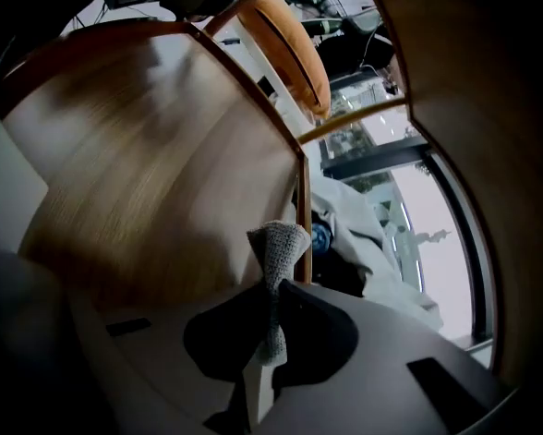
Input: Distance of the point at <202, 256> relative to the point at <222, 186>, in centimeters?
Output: 6.2 cm
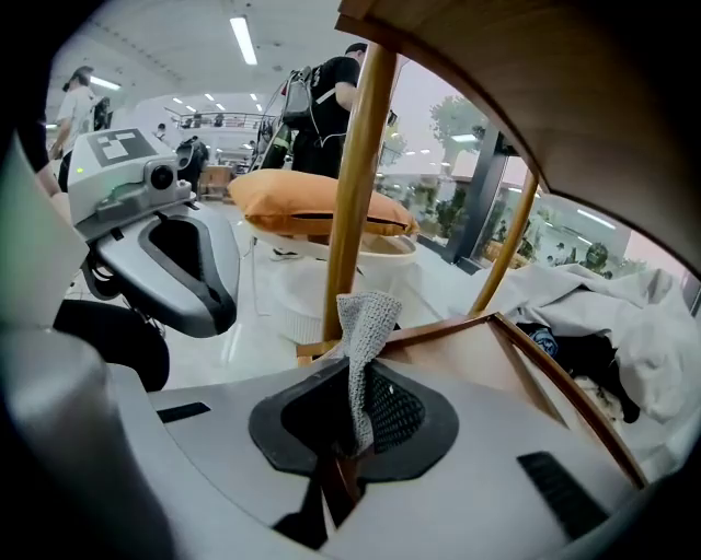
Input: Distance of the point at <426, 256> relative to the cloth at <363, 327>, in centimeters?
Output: 72.8 cm
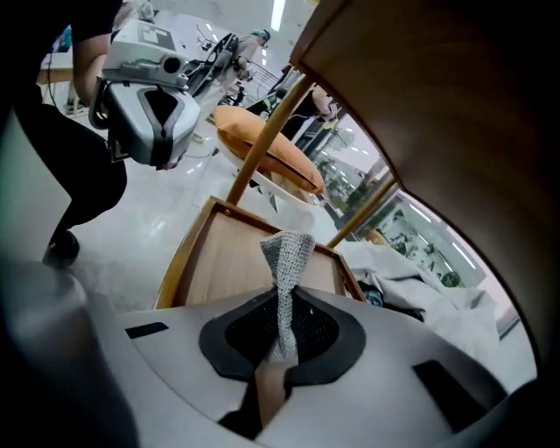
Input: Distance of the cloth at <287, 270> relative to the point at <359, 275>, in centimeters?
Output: 40.0 cm
